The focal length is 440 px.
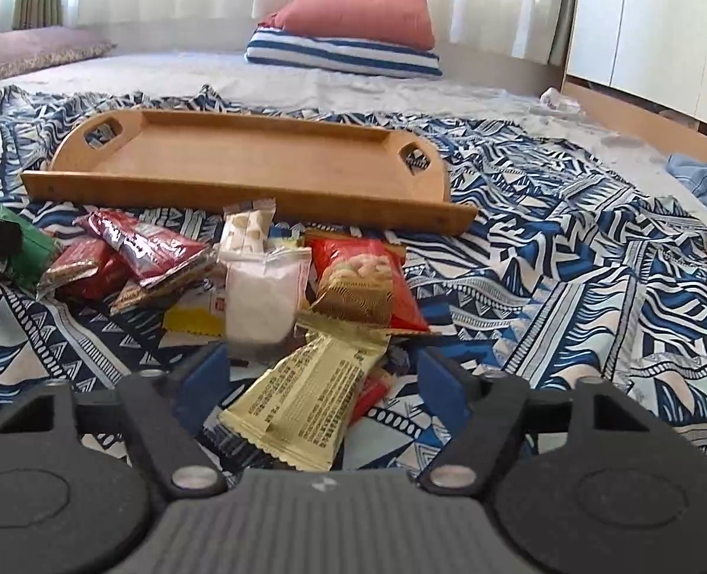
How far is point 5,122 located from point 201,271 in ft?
1.927

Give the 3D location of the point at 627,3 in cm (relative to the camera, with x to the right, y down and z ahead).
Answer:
(90.2, -86.8, 99.3)

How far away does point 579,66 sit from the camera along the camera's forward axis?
4.501 feet

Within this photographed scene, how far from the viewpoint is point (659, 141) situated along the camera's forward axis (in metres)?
0.996

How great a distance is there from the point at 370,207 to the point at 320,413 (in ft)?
0.678

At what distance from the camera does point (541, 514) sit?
0.049m

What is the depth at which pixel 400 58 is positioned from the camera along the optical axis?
129.5cm

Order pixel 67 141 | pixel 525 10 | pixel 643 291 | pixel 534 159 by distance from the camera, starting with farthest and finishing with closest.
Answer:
1. pixel 525 10
2. pixel 534 159
3. pixel 67 141
4. pixel 643 291

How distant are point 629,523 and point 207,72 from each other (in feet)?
3.934

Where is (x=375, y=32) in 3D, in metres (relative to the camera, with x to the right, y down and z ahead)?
(0.083, -0.834, 1.285)

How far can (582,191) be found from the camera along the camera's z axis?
1.698 ft

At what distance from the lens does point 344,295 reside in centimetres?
20.4

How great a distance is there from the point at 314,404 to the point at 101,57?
1.773 metres

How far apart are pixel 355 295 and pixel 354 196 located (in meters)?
0.141

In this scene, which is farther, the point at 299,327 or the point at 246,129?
the point at 246,129

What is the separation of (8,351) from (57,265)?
0.061 meters

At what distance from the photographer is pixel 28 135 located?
409 millimetres

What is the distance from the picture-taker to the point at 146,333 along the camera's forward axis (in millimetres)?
193

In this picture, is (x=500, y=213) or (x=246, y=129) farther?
(x=246, y=129)

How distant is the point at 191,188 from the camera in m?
0.308

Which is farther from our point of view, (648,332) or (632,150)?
(632,150)

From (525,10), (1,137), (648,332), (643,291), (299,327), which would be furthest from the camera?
(525,10)

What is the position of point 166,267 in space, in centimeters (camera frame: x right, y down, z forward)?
(-8.6, -0.8, 19.1)
